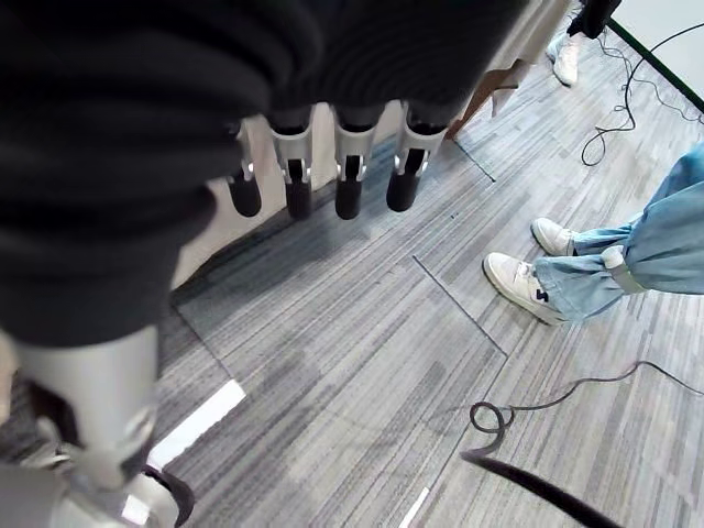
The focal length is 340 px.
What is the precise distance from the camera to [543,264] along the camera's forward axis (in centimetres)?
81.7

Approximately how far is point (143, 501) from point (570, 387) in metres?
0.799

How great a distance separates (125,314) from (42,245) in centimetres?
1.8

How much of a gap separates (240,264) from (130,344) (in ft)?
1.792

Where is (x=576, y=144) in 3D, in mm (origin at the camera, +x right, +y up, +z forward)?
(818, 489, 1226)

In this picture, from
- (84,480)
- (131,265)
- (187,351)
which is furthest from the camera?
(187,351)

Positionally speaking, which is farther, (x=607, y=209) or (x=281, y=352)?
(x=607, y=209)

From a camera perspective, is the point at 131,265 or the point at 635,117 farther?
the point at 635,117

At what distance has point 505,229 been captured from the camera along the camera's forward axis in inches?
35.52

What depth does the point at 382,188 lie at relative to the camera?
818 millimetres

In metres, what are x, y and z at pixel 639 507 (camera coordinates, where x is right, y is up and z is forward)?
(0.573, -0.436, 0.667)

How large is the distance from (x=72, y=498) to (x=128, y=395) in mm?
198

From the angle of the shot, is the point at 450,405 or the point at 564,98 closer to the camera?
the point at 450,405

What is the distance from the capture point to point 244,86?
0.059 meters

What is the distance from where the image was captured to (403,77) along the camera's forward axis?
7.7 cm

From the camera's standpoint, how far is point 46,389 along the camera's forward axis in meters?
0.070

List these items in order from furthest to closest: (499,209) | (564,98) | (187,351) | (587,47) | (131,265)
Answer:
(587,47), (564,98), (499,209), (187,351), (131,265)

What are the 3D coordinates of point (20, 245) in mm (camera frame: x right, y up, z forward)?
(-49, 6, 53)

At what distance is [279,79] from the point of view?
0.209 ft

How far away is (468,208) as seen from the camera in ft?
2.914

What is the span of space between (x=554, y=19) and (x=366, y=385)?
769 mm

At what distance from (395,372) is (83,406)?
1.866 feet

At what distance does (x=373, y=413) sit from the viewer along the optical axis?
0.562m
